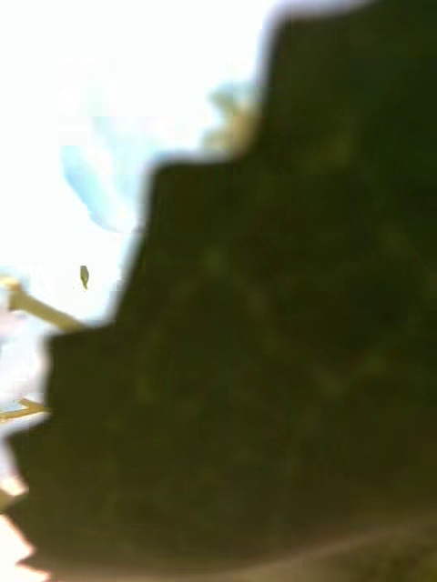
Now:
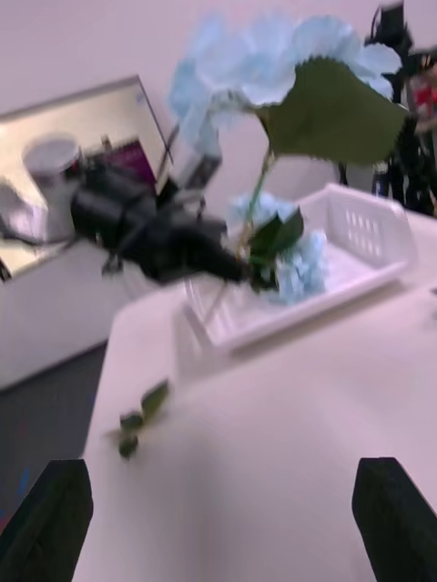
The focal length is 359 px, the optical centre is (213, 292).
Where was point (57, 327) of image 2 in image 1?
out of view
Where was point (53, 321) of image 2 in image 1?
out of view
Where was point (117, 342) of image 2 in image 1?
out of view
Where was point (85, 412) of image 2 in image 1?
out of view
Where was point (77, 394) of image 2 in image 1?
out of view
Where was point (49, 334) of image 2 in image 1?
out of view
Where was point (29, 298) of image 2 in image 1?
out of view
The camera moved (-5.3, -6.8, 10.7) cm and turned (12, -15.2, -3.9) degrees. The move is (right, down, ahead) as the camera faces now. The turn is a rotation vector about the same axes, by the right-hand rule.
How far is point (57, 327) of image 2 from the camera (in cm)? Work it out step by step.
In image 1: out of view, so can't triangulate
Depth by eye ≈ 257.0 cm
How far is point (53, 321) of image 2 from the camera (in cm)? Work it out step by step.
In image 1: out of view, so can't triangulate
Depth by eye ≈ 254.3 cm
